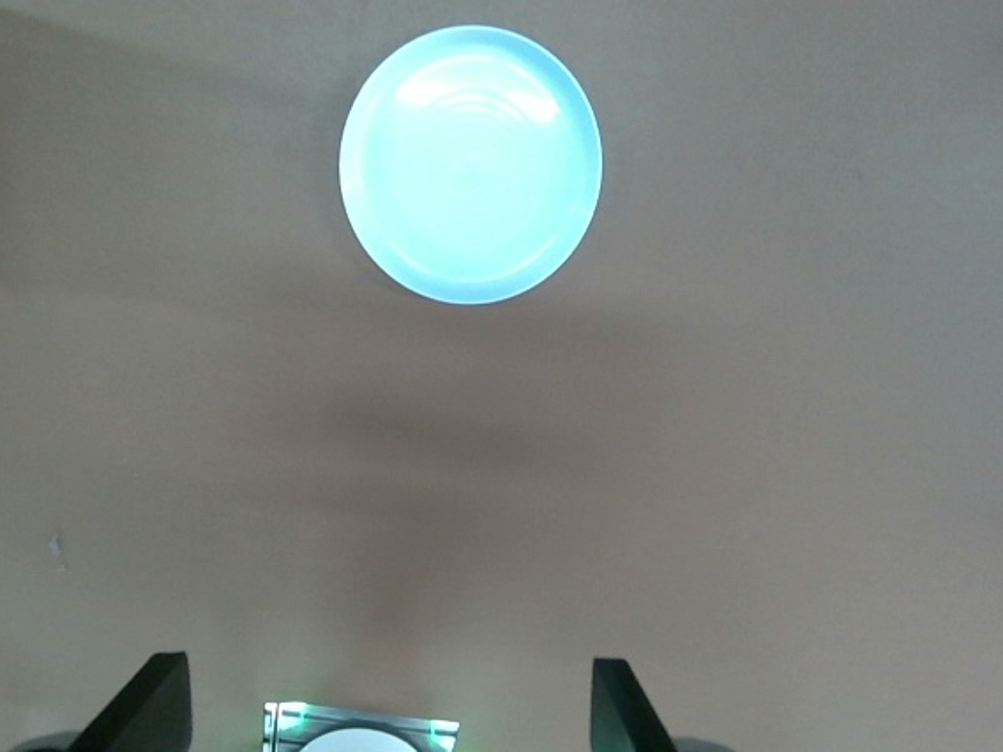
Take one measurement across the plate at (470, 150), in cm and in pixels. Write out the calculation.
Real span ≈ 18.6 cm
Opposite edges: (339, 165), (601, 165)
Span in the image = 601 − 339 = 262 px
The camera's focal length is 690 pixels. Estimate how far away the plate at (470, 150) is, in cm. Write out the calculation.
Distance from the camera = focal length × real span ÷ span in the image = 690 × 18.6 ÷ 262 = 49.0 cm
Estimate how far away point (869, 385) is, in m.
0.558
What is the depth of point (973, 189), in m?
0.502
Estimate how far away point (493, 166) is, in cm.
49.5
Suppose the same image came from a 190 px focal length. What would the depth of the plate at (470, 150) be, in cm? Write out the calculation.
Distance from the camera = focal length × real span ÷ span in the image = 190 × 18.6 ÷ 262 = 13.5 cm
